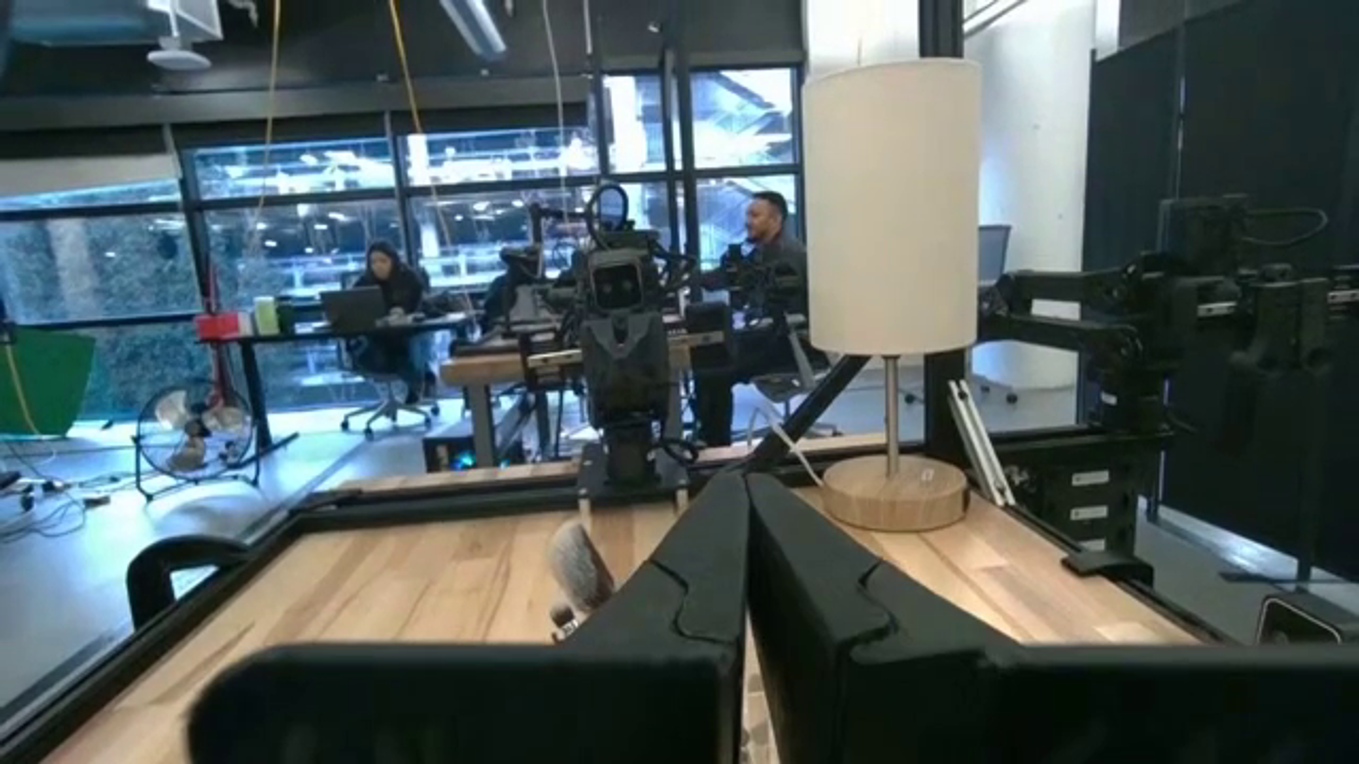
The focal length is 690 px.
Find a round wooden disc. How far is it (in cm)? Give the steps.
Pixel: (914, 499)
Endpoints: (822, 493), (965, 493)
Size in the image = 965 - 822 = 143 px
Actual size ≈ 13.7 cm
Distance = focal length · actual size / size in the image = 690 · 13.7 / 143 = 66.1 cm
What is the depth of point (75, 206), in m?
4.32
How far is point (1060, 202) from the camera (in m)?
3.69
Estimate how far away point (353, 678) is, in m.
0.04
